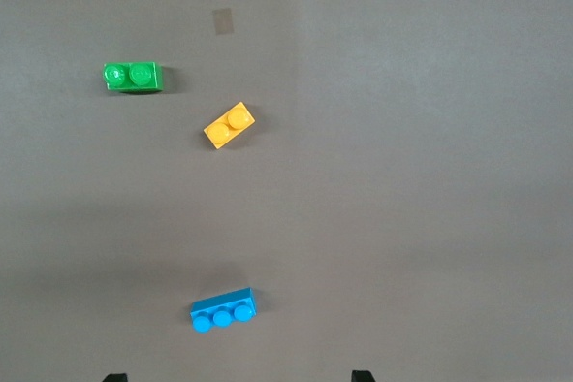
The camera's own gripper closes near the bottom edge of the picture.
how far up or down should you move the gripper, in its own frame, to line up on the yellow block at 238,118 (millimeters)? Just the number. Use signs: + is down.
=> -183
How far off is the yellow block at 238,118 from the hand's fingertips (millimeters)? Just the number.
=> 376
